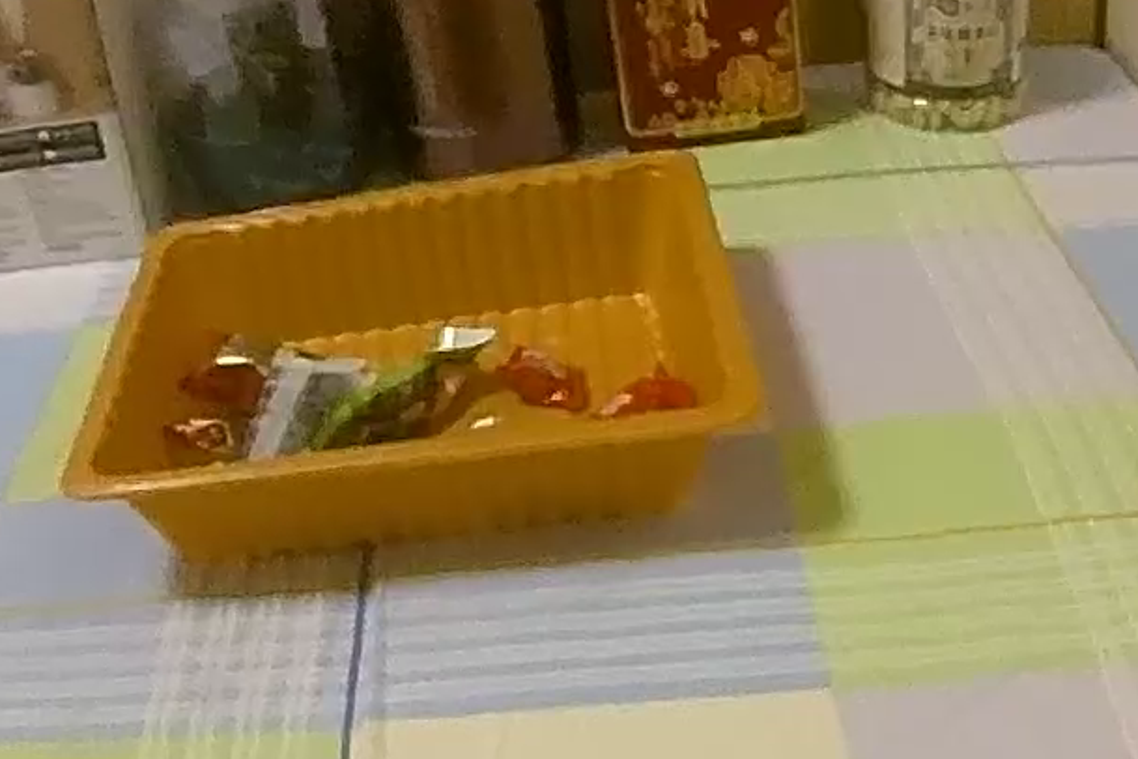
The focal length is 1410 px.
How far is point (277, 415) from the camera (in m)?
0.598
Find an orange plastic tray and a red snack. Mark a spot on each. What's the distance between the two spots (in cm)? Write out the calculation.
Orange plastic tray: pixel (604, 266), depth ~ 67.6 cm
Red snack: pixel (520, 374), depth ~ 62.1 cm
Gap in the image plane ~ 7.0 cm
Depth gap = 67.6 - 62.1 = 5.5 cm
Straight-line distance = sqrt(gap in the image plane**2 + depth gap**2) = sqrt(7.0**2 + 5.5**2) = 8.9 cm
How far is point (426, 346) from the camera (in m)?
0.677
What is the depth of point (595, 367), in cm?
64.3
